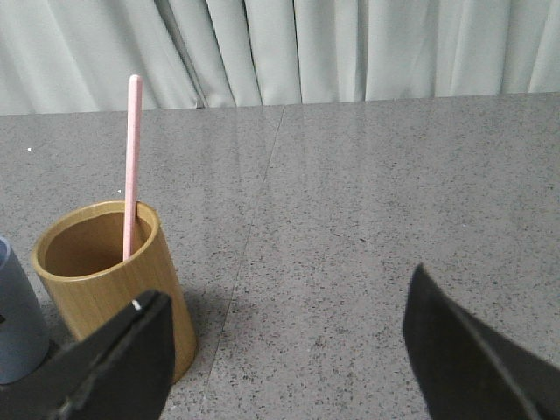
How far are the gripper fingertips from the cup at pixel (82, 234)? [centimetres] Round it. Spell it out.
twenty-five centimetres
